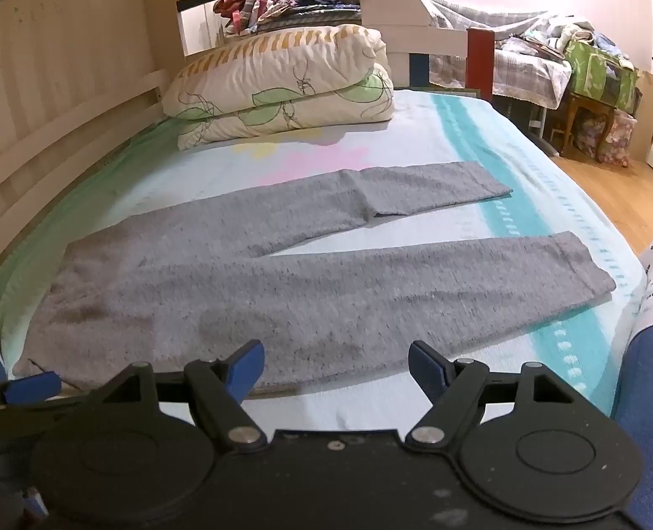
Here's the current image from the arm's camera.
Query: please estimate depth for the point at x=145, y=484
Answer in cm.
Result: ~3.8 cm
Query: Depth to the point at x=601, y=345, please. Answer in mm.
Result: ~249 mm
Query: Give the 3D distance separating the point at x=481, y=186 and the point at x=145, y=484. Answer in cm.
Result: ~58.7 cm
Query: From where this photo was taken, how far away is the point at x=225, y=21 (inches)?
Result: ~56.1 in
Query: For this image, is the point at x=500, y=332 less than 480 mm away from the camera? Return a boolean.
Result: true
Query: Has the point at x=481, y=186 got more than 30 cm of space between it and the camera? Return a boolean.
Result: true
